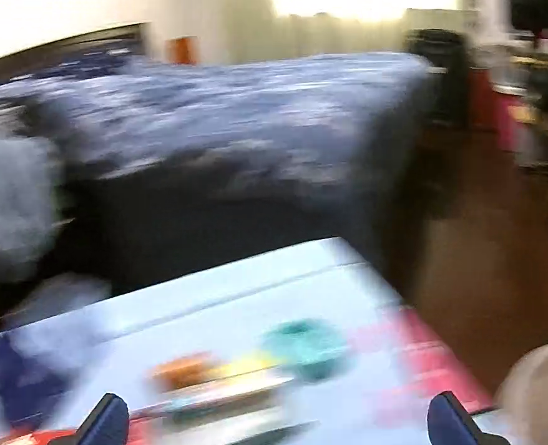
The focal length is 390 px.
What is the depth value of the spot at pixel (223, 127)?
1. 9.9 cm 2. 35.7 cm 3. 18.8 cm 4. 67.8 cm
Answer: 4
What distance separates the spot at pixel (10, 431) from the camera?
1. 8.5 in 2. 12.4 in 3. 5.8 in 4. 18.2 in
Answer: 1
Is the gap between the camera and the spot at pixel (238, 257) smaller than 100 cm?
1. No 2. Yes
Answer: 2
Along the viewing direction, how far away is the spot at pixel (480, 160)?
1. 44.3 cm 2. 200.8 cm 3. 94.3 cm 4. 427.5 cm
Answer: 2
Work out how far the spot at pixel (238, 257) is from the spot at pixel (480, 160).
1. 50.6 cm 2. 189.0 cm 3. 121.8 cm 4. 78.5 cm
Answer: 2
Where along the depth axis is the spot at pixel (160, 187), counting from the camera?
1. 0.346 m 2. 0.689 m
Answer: 2
